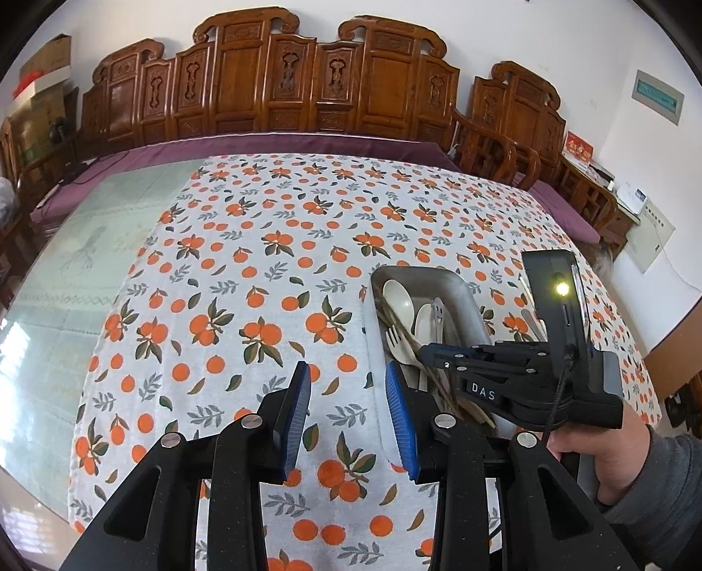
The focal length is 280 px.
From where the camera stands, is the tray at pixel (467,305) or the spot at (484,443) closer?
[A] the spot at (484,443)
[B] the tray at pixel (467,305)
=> A
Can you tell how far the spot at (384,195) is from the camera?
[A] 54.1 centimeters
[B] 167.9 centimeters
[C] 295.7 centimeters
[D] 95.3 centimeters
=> A
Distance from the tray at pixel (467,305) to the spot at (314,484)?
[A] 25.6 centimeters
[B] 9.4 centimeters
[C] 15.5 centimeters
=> A
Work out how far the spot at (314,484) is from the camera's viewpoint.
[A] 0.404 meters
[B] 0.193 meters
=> B
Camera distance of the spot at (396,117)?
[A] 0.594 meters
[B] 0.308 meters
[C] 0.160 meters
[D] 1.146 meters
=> D
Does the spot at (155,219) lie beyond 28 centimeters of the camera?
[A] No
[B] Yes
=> B
